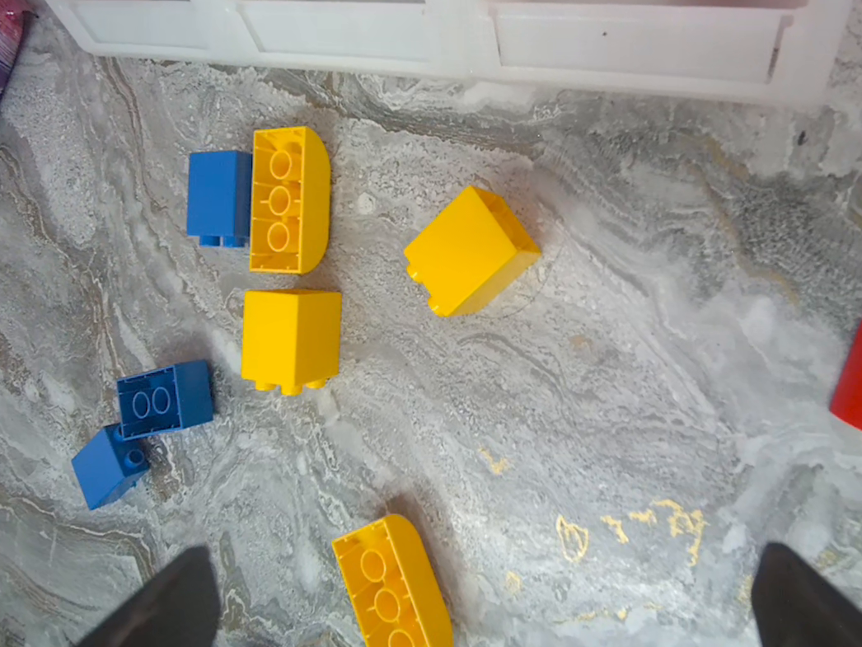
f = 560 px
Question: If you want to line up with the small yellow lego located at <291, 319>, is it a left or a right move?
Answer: Left.

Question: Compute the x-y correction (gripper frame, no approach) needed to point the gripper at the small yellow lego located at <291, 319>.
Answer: 3.3 in to the left / 1.7 in down.

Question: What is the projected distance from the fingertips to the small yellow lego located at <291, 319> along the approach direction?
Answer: 5.9 in.

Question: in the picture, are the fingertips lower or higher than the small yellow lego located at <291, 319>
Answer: Lower.

